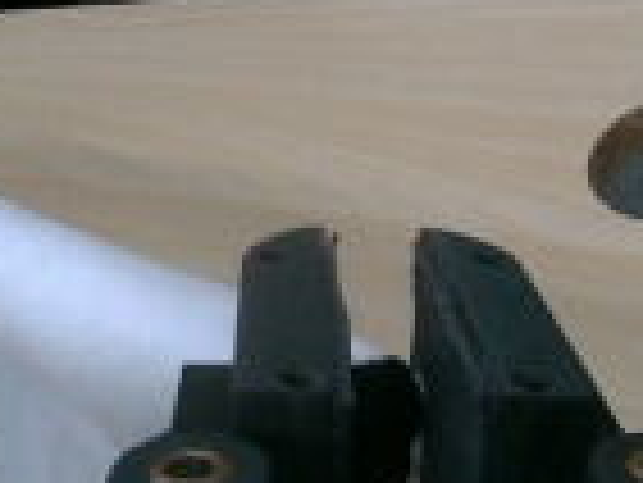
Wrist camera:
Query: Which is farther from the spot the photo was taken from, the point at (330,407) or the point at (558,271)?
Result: The point at (558,271).
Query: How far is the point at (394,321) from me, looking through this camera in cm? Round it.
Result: 29 centimeters.
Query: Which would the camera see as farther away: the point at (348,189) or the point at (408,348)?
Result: The point at (348,189).
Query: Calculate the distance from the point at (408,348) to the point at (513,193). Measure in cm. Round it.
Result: 6 centimeters.
